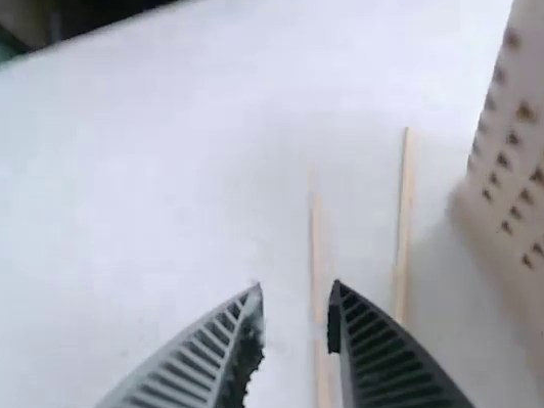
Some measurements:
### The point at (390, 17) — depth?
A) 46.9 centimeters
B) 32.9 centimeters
B) 32.9 centimeters

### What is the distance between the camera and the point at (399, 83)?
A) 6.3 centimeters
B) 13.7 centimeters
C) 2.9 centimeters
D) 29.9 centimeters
D) 29.9 centimeters

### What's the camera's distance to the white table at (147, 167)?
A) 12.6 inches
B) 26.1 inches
A) 12.6 inches

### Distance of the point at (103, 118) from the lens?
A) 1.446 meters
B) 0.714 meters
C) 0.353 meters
C) 0.353 meters

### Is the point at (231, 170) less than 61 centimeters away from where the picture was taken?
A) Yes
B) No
A) Yes

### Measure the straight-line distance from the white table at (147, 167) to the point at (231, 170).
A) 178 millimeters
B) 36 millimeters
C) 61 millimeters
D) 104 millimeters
C) 61 millimeters

